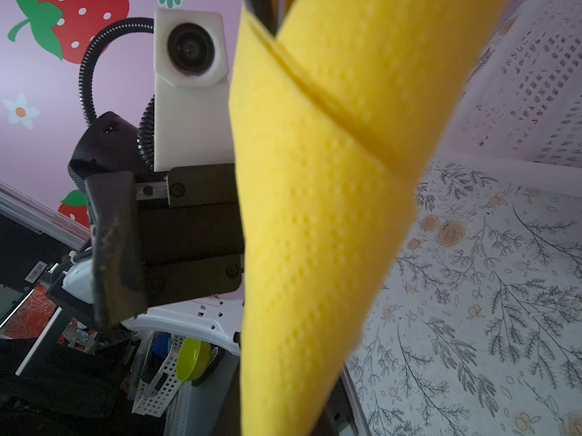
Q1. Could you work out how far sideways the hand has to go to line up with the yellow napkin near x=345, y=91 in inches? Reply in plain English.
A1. For the yellow napkin: 0.5 inches right.

